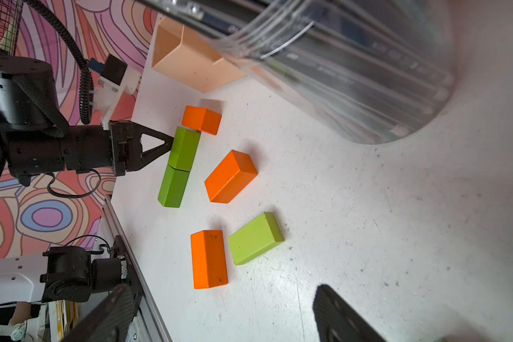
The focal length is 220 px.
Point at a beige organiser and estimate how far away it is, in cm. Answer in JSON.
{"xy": [186, 59], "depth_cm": 27.2}
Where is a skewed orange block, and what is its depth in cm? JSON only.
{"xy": [201, 118], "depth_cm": 31.4}
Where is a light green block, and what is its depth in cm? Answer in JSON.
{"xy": [258, 235], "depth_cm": 22.4}
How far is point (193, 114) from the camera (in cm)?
33.1
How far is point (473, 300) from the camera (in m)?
0.124
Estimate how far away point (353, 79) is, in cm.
10.6
